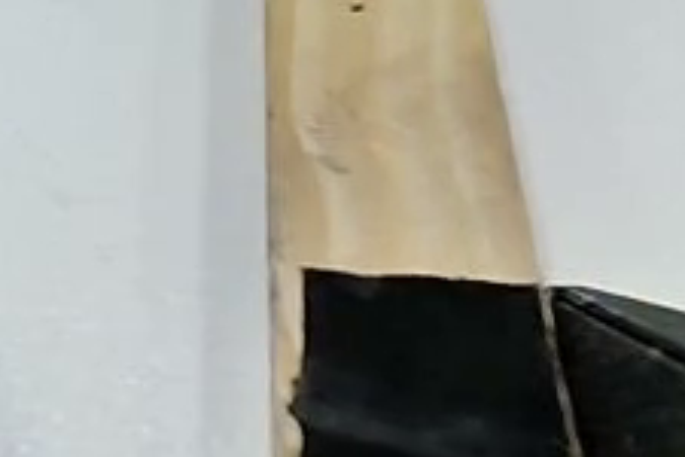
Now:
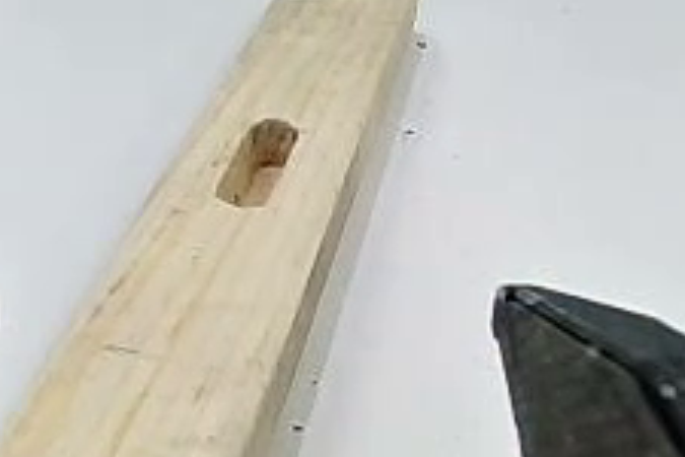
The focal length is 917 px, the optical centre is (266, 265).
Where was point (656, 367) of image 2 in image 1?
on the gripper
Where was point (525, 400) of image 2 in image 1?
on the gripper
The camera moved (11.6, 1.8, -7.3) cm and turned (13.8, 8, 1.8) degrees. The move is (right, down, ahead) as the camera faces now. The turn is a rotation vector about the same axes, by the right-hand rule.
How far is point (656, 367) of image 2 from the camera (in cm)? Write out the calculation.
In image 1: it moves with the camera, so can't triangulate
Depth ≈ 7.2 cm
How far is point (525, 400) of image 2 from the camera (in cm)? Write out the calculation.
In image 1: it moves with the camera, so can't triangulate
Depth ≈ 9.0 cm
